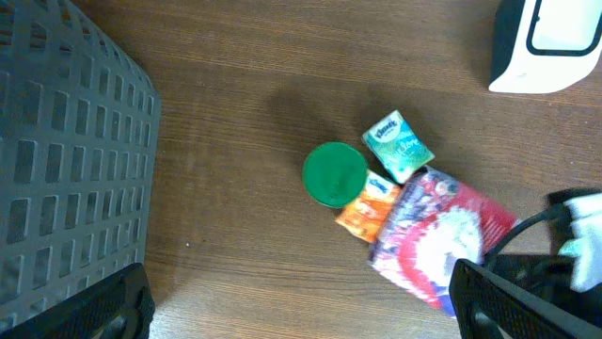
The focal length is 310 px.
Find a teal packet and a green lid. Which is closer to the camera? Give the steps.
Teal packet: at (404, 154), depth ≈ 35.8 cm
Green lid: at (335, 168), depth ≈ 31.0 cm
Depths: 31.0 < 35.8
Closer to the camera: green lid
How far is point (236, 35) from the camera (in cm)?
40.1
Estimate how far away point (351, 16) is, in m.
0.397
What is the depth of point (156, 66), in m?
0.403
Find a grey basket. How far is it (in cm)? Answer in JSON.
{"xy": [80, 103], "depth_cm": 23.9}
